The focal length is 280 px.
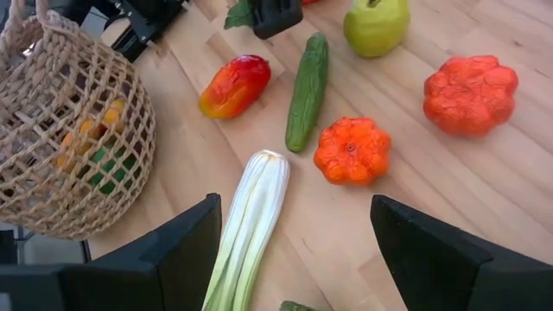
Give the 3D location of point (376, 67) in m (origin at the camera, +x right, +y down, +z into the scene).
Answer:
(0.128, -0.112, 0.347)

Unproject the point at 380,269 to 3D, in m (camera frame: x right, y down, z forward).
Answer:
(0.109, 0.114, 0.284)

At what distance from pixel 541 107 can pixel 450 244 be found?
0.296 m

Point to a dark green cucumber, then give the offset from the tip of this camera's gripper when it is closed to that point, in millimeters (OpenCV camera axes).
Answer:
(308, 89), offset (32, -103, 240)

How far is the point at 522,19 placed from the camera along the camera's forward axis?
290 mm

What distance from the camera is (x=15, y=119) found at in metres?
0.321

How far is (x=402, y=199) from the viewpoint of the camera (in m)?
0.293

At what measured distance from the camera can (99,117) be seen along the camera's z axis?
37.8 centimetres

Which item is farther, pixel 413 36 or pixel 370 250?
pixel 413 36

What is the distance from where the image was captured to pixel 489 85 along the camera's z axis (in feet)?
0.776

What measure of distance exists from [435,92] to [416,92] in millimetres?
56

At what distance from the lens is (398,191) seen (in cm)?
29.6

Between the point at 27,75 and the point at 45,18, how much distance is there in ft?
0.270

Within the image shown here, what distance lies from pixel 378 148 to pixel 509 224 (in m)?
0.132

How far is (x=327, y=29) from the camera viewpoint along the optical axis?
39.5 cm

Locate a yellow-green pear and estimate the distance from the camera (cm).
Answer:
(375, 25), 30.3 cm

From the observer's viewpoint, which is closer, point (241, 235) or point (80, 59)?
point (241, 235)

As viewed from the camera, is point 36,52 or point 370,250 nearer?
point 370,250

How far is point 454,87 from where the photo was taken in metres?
0.252
